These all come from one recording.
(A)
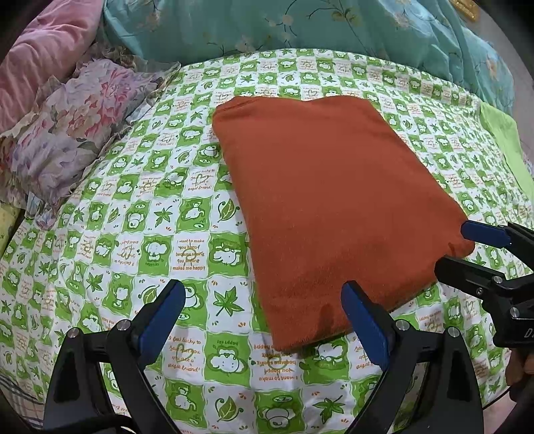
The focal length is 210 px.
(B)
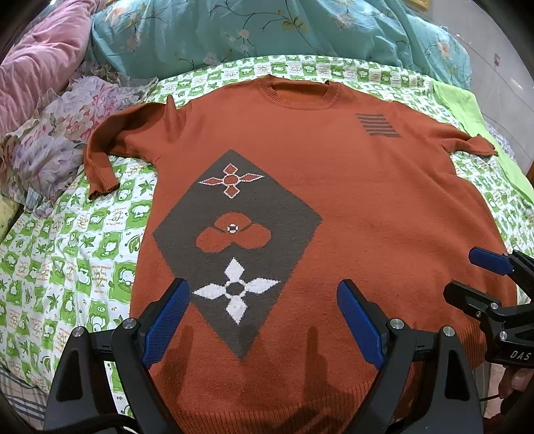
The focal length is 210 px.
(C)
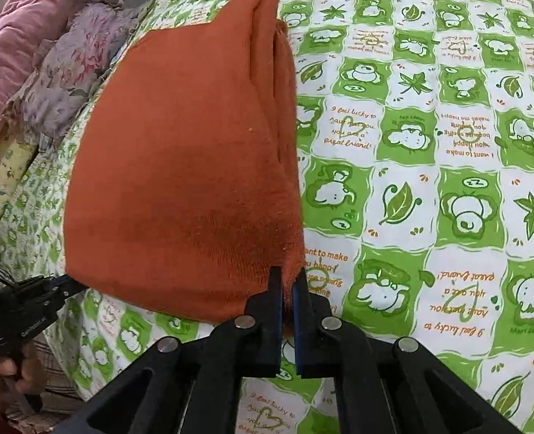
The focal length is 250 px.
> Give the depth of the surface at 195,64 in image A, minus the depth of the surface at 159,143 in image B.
2.2 inches
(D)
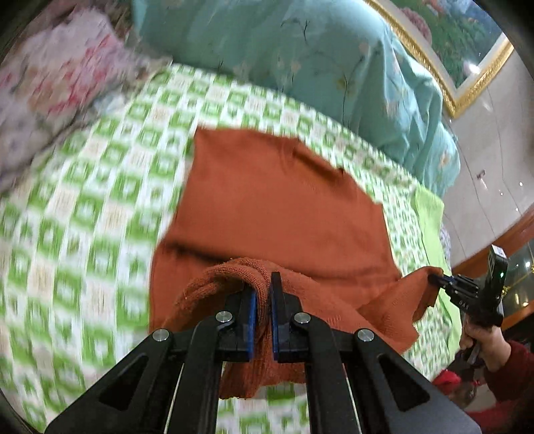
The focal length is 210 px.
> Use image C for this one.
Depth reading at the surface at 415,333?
Around 3.5 inches
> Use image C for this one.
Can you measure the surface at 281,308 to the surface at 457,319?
Around 3.2 inches
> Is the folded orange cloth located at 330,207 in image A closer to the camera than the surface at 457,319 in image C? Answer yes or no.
No
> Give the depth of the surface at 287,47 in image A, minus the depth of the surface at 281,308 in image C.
9.3 inches
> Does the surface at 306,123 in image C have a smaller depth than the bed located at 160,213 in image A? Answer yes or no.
Yes
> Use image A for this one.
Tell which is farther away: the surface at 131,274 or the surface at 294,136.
The surface at 294,136
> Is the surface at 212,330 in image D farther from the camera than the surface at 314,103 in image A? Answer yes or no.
No
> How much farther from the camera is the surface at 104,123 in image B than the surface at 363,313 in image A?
6.9 inches
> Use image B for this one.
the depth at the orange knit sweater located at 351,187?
Around 9.1 inches
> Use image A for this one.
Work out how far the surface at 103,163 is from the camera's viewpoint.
Around 10.6 inches
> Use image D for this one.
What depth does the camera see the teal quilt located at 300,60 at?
Around 13.1 inches
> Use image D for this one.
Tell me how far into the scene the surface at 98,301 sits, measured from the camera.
Around 5.8 inches
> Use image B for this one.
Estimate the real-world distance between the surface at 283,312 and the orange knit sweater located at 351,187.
Around 6.5 inches
